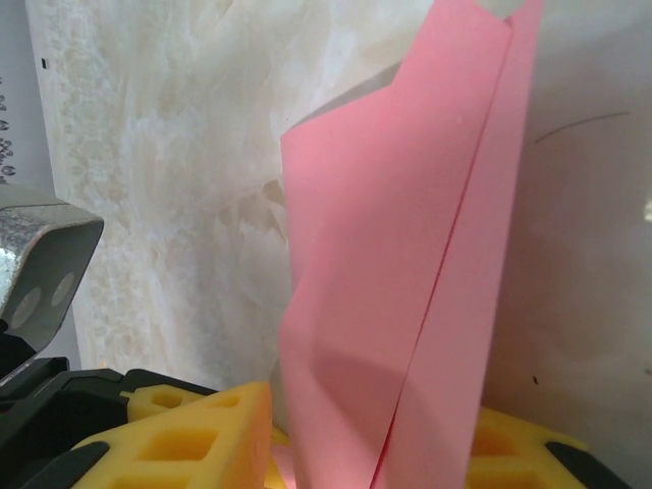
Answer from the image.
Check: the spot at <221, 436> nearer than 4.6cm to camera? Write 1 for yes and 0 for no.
0
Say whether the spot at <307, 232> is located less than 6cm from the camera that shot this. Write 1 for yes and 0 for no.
0
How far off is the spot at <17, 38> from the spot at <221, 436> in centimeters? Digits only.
64.5
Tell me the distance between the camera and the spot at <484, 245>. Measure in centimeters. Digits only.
6.5
